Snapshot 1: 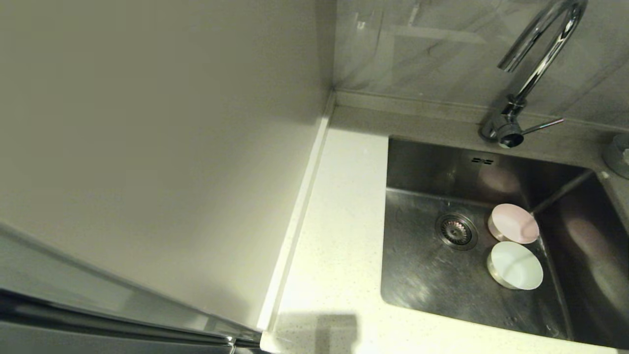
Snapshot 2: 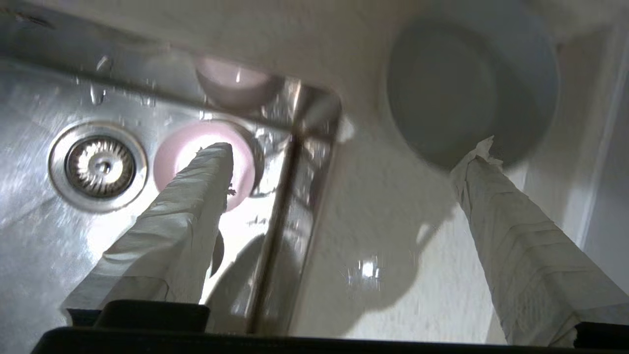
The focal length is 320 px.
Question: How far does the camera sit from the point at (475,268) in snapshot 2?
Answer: 27.9 centimetres

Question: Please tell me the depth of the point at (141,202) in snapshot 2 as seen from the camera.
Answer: 44.1 centimetres

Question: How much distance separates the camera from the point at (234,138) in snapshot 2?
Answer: 43.9 centimetres

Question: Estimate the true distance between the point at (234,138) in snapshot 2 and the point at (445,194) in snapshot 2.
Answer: 28.7 centimetres

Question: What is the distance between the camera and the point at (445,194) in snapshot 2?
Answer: 27.6 centimetres

